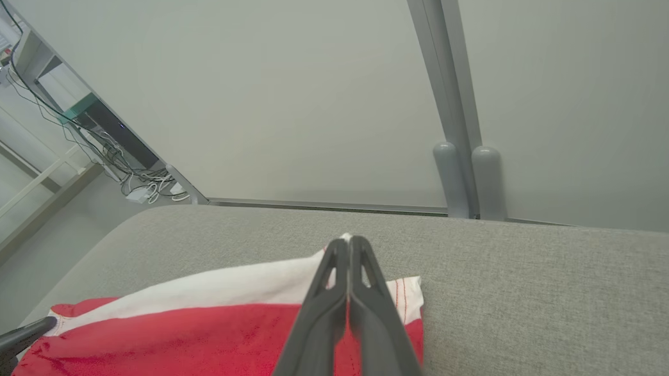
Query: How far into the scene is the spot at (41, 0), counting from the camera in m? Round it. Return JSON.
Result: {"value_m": 0.72}
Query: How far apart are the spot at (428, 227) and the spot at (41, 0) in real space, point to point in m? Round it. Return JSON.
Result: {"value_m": 0.98}
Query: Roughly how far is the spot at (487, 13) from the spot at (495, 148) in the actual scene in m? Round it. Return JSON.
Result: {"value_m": 0.19}
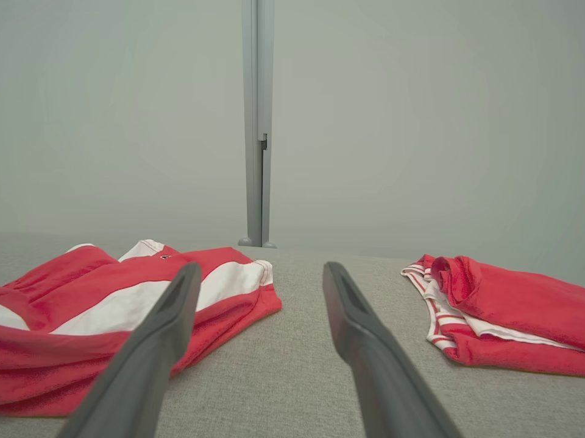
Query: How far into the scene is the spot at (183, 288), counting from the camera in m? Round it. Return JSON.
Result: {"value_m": 0.08}
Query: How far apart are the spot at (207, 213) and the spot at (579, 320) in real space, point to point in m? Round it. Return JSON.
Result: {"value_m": 0.70}
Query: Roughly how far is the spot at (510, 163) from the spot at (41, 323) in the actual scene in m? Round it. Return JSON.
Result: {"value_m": 0.82}
